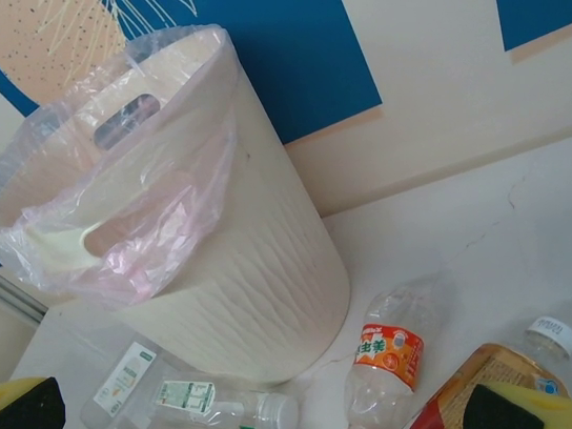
1. Looking from the camera, on which side of the thin plastic liner would you fail to find the white cap near (548, 326), left or right?
A) right
B) left
B) left
2. After trading the spots of the thin plastic liner and the white cap near (548, 326), which way would the thin plastic liner have moved in the picture, left or right?
A) right
B) left
A) right
